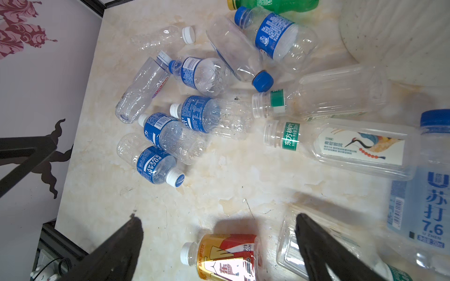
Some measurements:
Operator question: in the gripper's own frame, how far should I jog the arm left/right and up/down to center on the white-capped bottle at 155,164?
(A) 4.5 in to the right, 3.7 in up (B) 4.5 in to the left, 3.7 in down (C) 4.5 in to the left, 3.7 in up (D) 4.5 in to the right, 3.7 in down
B
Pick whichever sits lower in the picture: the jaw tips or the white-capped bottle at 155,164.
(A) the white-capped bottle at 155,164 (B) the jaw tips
B
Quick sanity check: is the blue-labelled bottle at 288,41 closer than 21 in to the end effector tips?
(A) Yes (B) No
A
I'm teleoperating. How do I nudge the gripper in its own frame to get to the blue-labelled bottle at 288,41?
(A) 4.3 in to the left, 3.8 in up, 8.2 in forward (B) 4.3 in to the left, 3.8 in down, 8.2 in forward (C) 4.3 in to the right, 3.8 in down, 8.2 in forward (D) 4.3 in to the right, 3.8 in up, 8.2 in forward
D
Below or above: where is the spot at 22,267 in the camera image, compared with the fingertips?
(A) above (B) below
B
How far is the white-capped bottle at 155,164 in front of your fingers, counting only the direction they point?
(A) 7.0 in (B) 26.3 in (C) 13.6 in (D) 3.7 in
A
